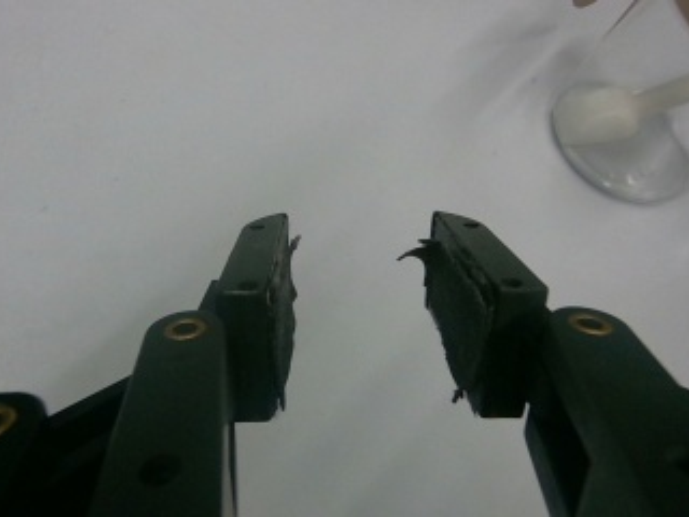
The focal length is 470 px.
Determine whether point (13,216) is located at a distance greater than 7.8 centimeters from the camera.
yes
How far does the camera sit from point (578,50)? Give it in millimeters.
269
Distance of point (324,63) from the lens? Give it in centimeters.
23.5
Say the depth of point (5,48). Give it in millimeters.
208
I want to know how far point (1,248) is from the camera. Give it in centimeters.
17.4
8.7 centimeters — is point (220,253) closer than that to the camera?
no
